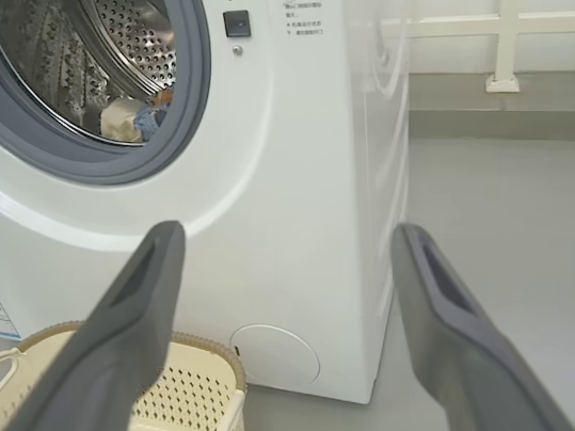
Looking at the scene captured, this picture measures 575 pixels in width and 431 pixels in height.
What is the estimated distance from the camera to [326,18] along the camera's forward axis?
1.281ft

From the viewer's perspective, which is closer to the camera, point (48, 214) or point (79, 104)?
point (48, 214)

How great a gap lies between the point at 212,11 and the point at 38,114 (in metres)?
0.316

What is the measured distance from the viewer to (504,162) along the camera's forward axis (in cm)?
111.9

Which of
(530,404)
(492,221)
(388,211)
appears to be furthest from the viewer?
(492,221)

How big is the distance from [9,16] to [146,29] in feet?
0.827

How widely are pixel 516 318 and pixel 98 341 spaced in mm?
766

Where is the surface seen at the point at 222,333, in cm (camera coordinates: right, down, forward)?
(-8.1, 14.0, 62.7)

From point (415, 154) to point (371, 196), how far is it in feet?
2.282

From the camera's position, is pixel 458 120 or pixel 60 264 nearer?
pixel 60 264

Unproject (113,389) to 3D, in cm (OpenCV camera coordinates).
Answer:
(-2.4, 2.4, 7.2)

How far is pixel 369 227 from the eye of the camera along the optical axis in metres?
0.541

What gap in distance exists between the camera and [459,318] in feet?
0.272

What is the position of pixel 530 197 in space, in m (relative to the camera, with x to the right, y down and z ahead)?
(0.453, -0.033, 0.998)

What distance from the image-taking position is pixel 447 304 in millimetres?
87

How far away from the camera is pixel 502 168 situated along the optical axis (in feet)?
3.599

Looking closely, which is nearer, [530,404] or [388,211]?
[530,404]

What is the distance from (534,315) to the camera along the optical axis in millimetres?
753

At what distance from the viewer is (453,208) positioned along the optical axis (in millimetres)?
992

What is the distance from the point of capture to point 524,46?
130.1 centimetres

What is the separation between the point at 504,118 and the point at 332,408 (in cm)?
81.4

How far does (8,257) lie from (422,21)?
41.66 inches

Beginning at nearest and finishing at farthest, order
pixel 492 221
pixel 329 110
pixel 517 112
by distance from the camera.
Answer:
pixel 329 110
pixel 492 221
pixel 517 112
